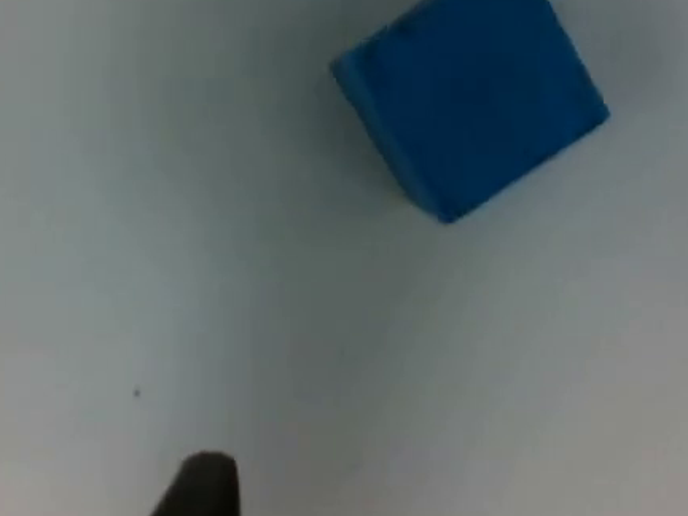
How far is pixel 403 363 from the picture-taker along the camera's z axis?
299mm

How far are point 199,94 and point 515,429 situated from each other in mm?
141

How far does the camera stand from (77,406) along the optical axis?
28.7 cm

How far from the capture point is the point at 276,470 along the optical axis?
0.978 feet

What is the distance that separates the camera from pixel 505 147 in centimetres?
24.2

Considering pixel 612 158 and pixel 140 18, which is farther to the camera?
pixel 612 158

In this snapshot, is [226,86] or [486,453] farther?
[486,453]

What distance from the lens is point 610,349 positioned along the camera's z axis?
0.307 metres

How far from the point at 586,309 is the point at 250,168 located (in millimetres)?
112

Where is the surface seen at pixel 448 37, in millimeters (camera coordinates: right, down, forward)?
(25, -53, 236)

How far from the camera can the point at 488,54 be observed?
9.37 inches

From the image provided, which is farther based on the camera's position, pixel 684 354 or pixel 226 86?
pixel 684 354

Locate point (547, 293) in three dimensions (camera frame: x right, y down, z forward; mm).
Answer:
(62, 11, 301)

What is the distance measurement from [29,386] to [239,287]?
0.226 ft

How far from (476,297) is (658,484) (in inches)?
3.36

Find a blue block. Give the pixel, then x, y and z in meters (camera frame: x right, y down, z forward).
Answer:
[473, 82], at (0.031, -0.043, 0.238)

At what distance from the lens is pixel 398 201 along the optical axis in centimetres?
29.1

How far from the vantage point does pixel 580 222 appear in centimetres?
30.0
